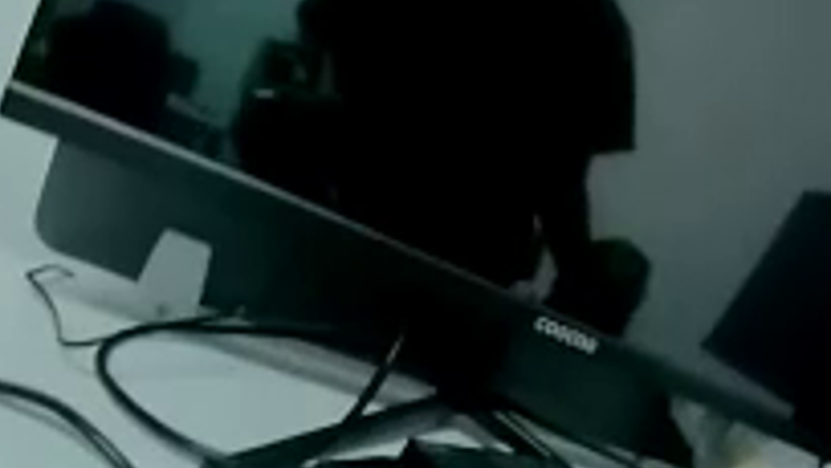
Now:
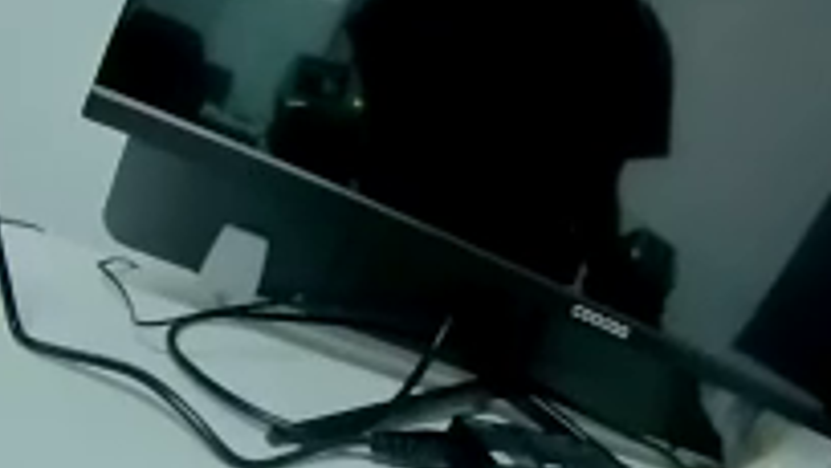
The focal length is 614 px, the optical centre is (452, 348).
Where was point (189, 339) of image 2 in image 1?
[121, 359]
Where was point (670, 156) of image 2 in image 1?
[635, 151]
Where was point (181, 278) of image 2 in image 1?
[118, 288]
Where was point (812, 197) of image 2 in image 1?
[785, 195]
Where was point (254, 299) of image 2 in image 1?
[196, 310]
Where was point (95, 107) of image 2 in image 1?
[13, 106]
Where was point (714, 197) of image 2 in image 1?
[683, 194]
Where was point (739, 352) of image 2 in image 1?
[709, 356]
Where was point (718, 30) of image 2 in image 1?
[691, 24]
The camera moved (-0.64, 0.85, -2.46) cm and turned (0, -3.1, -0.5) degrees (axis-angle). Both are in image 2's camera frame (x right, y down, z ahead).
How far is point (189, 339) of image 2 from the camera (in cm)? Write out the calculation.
Match in image 1: (121, 359)
Lens distortion: too large to triangulate
Depth ≈ 33.6 cm
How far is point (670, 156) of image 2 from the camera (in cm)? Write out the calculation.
Match in image 1: (635, 151)
Lens distortion: too large to triangulate
Depth ≈ 34.5 cm
